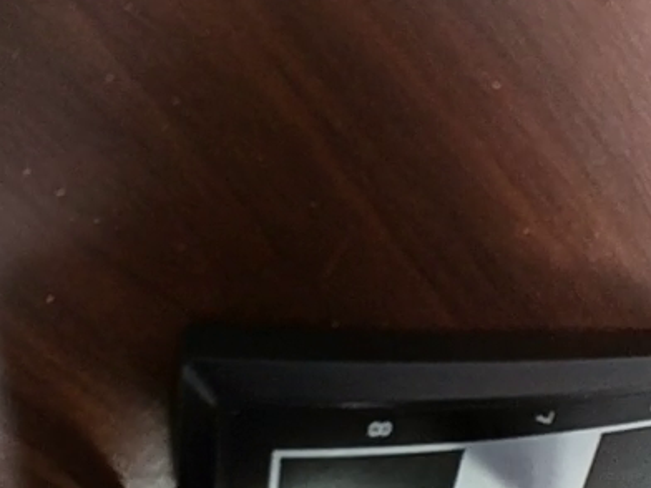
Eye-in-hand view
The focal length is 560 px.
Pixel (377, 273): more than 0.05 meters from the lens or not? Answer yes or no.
yes
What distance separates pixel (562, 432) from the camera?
The depth is 9.4 centimeters.
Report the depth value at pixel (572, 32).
About 9.5 centimeters.
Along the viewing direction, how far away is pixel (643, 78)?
10.1 centimeters from the camera.
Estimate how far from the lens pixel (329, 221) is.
Roughly 9.2 centimeters from the viewpoint.
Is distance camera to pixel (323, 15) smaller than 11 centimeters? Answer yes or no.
yes
